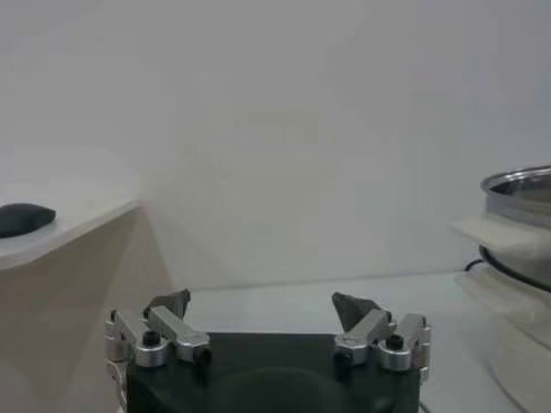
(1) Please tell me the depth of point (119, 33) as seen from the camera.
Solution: 0.645 metres
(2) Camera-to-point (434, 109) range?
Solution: 0.656 metres
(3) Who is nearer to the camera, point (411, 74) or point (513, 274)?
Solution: point (513, 274)
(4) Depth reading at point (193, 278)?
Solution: 0.759 metres
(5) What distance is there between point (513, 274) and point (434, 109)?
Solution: 0.377 metres
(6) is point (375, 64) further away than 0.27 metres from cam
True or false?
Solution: true
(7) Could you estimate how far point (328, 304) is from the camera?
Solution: 0.642 metres
